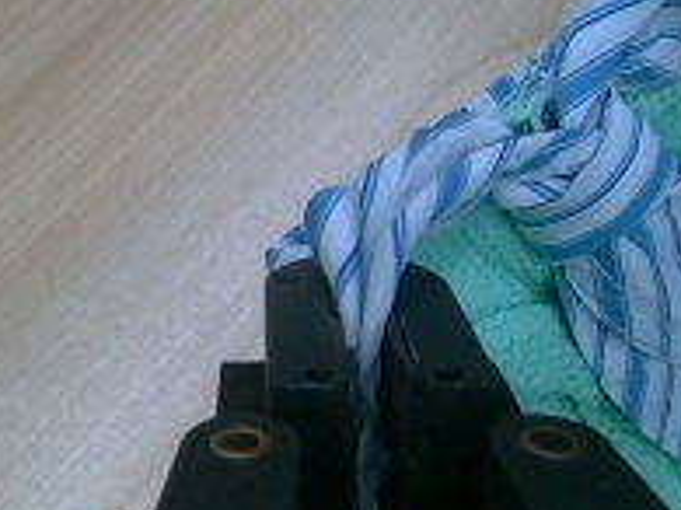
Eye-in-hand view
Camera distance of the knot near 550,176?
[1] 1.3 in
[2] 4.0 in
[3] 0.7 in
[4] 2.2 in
2
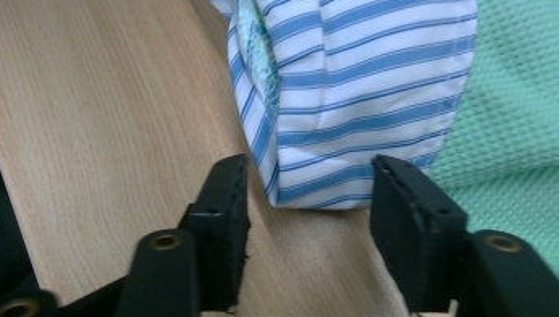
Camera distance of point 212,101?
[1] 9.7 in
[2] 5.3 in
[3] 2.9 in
2
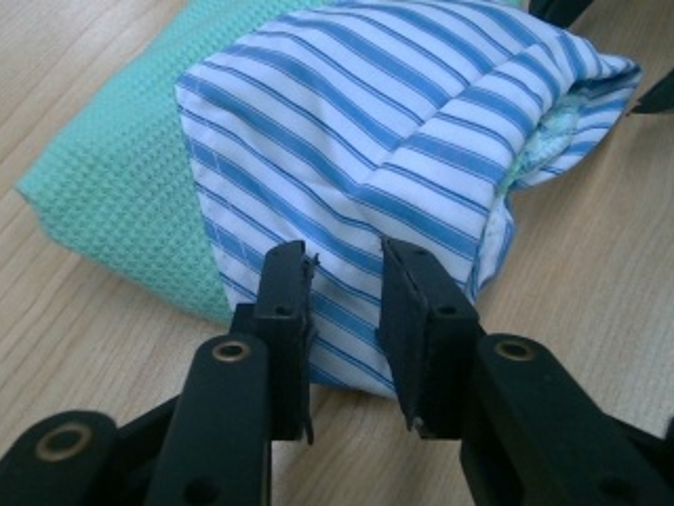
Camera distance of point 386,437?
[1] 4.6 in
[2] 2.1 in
1
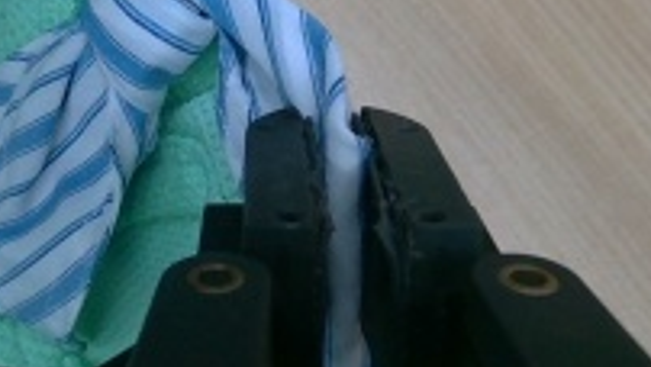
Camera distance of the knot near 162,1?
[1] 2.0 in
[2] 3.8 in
2
